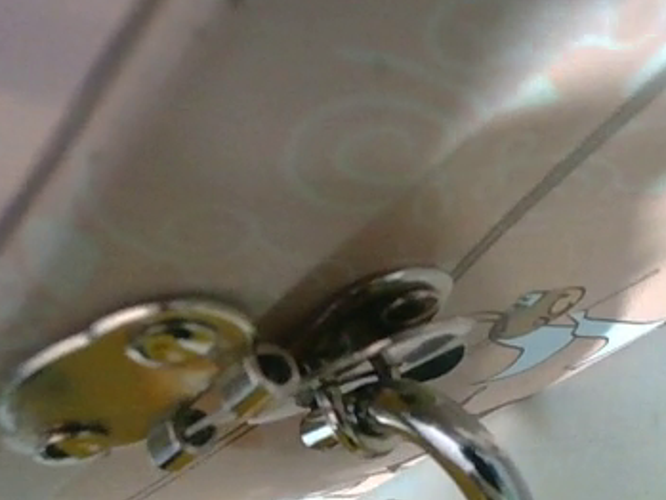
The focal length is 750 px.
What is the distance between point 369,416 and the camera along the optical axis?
7.2 centimetres

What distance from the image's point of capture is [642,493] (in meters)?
0.10

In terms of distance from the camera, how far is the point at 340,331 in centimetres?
6.9

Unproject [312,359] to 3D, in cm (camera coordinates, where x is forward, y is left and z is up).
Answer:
(7.1, 0.2, -1.0)

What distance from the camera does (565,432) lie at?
10.6 centimetres

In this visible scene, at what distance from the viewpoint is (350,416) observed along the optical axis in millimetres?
72

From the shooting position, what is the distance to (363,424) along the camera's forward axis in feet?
0.24

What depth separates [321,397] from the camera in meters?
0.07

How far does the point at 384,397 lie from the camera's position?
0.07 m

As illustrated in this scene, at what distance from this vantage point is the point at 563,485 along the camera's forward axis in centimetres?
10.6
